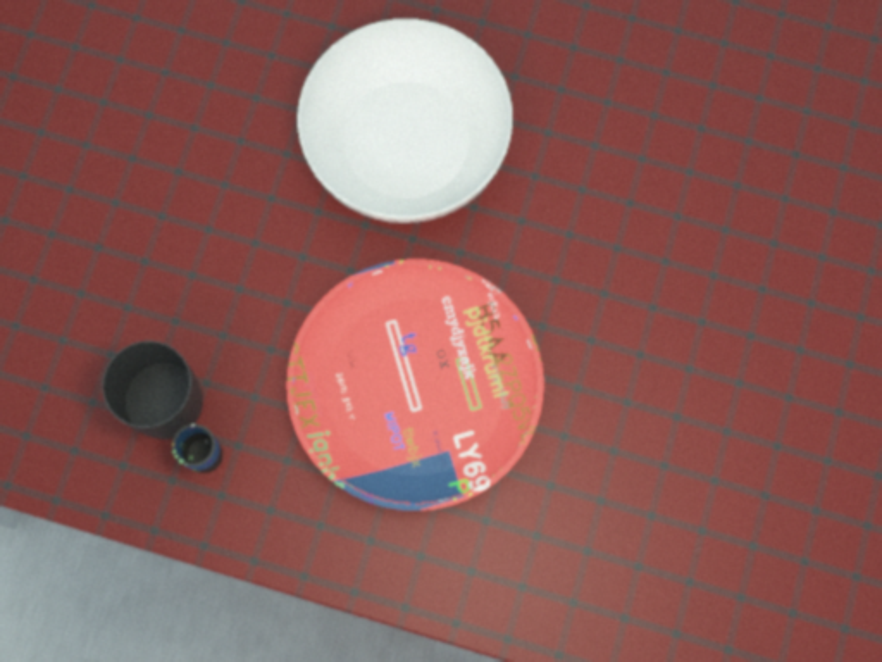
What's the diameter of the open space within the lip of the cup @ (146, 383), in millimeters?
approx. 62 millimetres
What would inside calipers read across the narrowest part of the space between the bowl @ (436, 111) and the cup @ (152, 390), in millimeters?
approx. 168 millimetres
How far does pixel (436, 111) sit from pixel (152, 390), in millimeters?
approx. 317 millimetres
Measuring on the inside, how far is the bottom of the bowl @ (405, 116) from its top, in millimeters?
approx. 45 millimetres
